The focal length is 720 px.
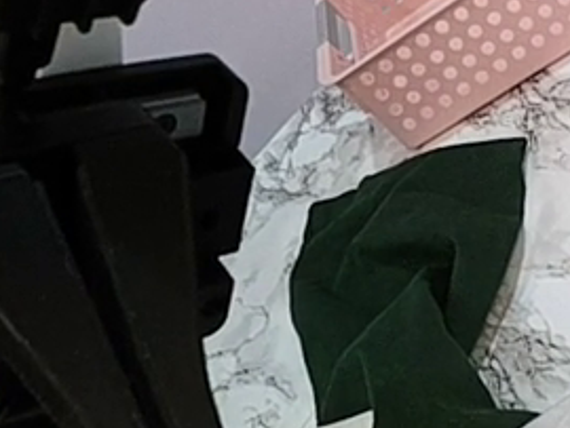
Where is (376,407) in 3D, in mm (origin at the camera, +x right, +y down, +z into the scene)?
(39, 81, 292)

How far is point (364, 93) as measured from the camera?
46.2cm

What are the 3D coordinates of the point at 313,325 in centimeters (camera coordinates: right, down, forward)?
(1.7, 6.7, 42.9)

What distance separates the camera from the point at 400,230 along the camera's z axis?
403 millimetres

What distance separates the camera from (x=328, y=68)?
0.475m

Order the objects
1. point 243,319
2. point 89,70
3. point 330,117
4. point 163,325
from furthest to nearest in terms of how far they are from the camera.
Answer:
1. point 330,117
2. point 243,319
3. point 89,70
4. point 163,325

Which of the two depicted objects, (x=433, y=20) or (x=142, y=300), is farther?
(x=433, y=20)

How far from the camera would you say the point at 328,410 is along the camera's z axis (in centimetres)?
34.6

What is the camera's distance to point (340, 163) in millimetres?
560

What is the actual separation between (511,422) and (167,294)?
0.203 m

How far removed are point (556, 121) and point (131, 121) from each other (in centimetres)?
34.6

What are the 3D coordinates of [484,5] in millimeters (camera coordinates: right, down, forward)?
(122, -129, 420)

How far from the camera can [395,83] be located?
0.458m

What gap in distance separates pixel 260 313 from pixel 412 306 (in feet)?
0.620

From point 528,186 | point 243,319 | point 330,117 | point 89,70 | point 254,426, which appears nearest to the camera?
point 89,70

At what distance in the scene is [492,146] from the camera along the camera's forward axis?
42.3 cm

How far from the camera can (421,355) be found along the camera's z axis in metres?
0.308

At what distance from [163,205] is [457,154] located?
0.339m

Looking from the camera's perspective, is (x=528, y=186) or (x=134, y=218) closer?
(x=134, y=218)

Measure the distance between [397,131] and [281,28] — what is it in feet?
0.831

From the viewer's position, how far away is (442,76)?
455 millimetres

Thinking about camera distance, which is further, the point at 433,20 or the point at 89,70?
the point at 433,20

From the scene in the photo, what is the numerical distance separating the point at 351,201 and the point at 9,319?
0.406 m
